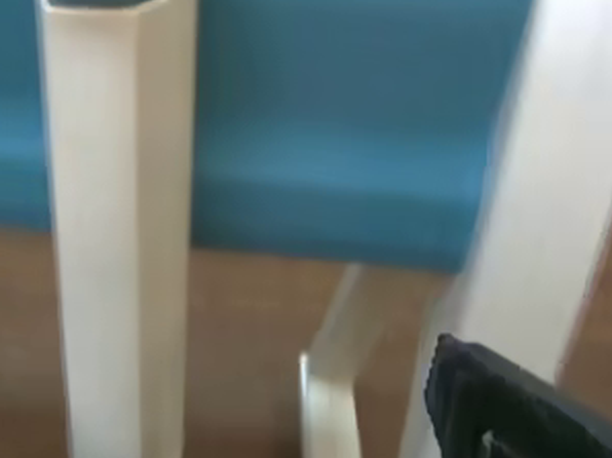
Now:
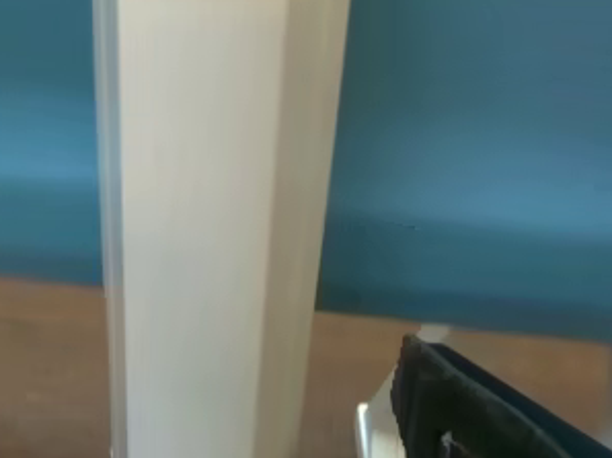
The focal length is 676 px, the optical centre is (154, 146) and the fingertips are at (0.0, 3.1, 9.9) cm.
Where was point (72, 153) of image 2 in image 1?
[22, 137]
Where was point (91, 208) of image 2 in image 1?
[39, 179]
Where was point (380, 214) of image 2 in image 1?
[249, 181]
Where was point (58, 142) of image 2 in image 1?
[12, 130]
